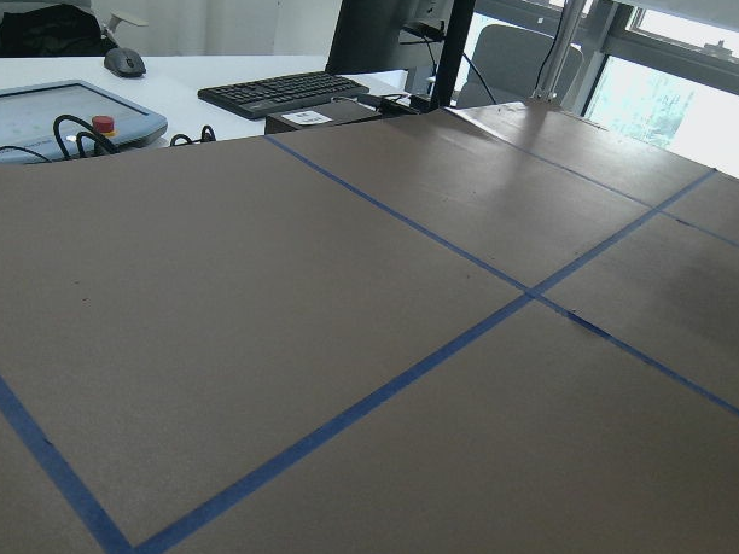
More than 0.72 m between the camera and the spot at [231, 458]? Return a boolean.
False

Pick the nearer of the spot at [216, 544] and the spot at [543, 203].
The spot at [216, 544]

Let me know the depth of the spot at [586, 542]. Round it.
0.31 m

